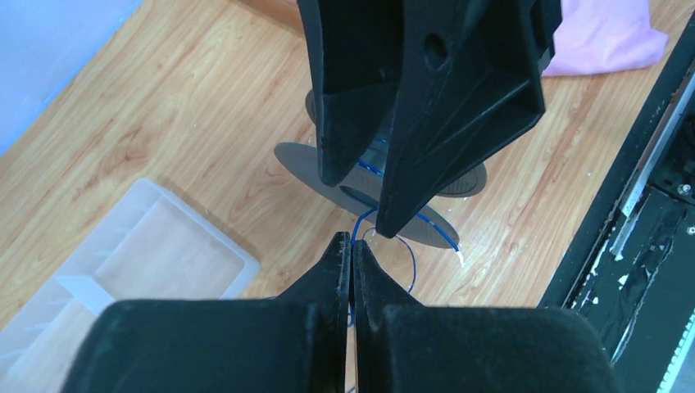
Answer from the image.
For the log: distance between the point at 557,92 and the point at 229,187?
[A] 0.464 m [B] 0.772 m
A
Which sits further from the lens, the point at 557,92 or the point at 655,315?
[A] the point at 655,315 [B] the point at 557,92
B
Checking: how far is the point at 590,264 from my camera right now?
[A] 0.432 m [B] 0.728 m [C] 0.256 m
A
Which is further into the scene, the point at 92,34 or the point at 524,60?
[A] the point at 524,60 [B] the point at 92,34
B
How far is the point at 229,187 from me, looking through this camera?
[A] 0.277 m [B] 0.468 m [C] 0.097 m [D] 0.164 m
B
